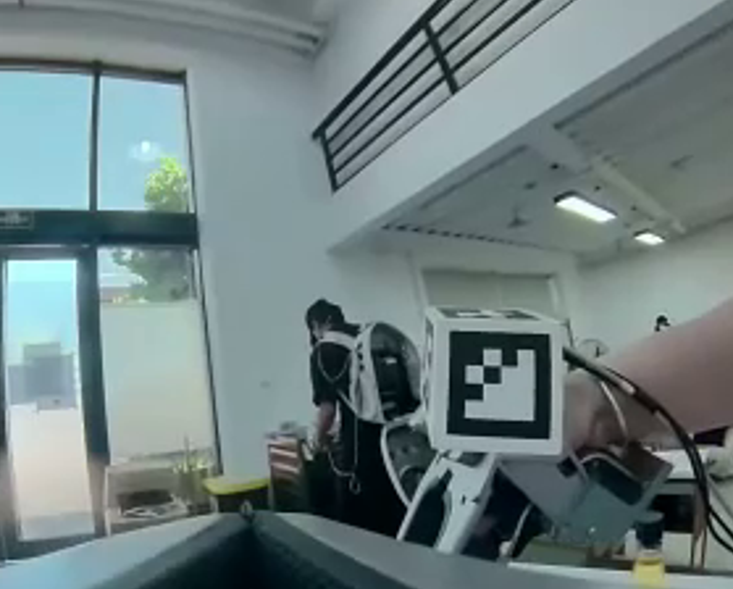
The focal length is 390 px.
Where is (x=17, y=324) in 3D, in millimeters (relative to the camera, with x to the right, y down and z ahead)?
(-3048, 233, 2619)

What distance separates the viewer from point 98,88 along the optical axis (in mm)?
3724

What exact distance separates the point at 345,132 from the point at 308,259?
161.3 centimetres

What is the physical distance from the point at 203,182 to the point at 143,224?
2.731ft

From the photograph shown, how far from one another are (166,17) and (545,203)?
17.069 ft

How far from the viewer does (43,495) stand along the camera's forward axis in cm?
243.5

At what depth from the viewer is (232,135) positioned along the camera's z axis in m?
4.371

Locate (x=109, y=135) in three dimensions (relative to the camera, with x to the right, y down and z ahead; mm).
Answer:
(-2773, -1878, 3683)

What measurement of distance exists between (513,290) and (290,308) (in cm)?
450.9

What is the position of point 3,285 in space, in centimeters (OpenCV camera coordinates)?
(-321.0, -14.0, 261.2)

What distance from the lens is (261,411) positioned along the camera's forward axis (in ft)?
12.439

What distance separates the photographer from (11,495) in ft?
7.403

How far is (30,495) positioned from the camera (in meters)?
2.363

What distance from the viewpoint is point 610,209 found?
4.776 metres

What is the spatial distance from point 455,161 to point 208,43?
11.763 feet

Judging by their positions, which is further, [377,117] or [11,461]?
[377,117]

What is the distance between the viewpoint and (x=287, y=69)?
515.7 centimetres

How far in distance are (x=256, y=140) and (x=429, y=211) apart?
2262 millimetres

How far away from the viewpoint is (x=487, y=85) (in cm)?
314.3

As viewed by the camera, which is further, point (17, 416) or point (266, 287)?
point (266, 287)

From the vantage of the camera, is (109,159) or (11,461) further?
(109,159)
